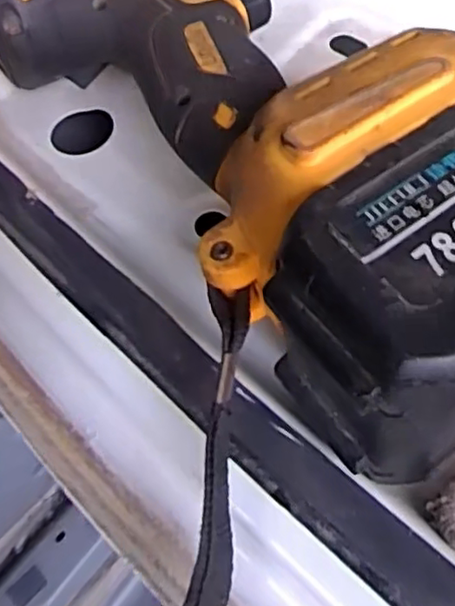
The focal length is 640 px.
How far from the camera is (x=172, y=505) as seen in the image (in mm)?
215

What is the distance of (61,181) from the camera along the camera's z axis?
0.244 m

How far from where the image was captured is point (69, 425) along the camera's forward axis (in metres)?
0.233

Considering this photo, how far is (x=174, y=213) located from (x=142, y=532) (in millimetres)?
102

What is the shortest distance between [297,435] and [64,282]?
9.1 centimetres

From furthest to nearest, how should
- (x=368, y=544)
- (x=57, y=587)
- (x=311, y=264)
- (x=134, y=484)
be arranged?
(x=57, y=587), (x=134, y=484), (x=368, y=544), (x=311, y=264)

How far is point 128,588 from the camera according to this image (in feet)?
2.474

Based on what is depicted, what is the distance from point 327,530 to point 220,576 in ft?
0.093

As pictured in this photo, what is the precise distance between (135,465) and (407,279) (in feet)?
0.427

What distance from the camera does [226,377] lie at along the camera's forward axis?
0.167 metres

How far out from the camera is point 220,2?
21.8cm

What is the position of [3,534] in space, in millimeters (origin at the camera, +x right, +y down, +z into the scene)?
(-237, 241, 782)

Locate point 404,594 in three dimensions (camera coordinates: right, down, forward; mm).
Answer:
(43, 68, 165)

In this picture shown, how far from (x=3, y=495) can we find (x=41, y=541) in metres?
0.081

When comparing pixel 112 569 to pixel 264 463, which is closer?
pixel 264 463

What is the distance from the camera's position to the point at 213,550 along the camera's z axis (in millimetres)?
168

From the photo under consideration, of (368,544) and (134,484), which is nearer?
(368,544)

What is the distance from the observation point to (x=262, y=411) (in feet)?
0.607

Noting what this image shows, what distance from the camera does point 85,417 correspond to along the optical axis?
0.232 m

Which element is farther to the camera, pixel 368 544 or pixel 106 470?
pixel 106 470

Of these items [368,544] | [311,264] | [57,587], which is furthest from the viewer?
[57,587]

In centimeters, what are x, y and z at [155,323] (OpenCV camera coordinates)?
(-2.1, 0.5, 20.2)
